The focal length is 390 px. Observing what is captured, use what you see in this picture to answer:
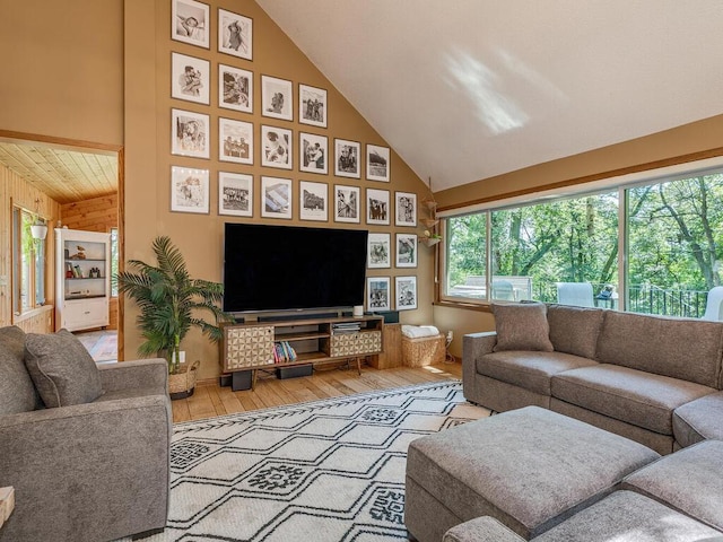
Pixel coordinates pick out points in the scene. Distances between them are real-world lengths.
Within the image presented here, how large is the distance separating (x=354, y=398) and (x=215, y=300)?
5.40 ft

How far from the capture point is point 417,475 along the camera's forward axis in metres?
1.61

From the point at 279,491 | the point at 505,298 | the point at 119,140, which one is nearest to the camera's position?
the point at 279,491

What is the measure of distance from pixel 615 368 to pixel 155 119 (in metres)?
4.36

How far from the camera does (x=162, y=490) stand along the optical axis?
165 cm

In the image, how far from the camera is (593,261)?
364 cm

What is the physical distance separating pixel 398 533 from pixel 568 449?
0.82 m

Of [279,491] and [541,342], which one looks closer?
[279,491]

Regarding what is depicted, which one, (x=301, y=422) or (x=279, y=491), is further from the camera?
(x=301, y=422)

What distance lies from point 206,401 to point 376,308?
2.24 m

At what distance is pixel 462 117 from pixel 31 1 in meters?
3.89

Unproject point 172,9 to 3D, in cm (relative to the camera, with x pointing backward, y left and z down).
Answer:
(-365, 179, -247)

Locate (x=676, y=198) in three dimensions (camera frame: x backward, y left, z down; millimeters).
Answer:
(-3082, -2512, -582)

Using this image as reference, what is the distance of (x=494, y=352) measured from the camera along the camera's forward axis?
3309 millimetres

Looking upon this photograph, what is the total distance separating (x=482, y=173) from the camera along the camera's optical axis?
14.7 feet

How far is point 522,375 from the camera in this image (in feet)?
9.42

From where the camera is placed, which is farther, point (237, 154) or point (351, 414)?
point (237, 154)

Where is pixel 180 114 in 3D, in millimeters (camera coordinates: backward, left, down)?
(-3693, 1735, -1497)

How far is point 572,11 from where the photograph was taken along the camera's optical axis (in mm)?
2578

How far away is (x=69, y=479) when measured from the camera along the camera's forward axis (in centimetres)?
148

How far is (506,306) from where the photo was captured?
11.3 feet

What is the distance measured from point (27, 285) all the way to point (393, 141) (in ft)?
19.0

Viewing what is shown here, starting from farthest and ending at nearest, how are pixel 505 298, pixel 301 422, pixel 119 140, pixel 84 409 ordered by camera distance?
pixel 505 298, pixel 119 140, pixel 301 422, pixel 84 409
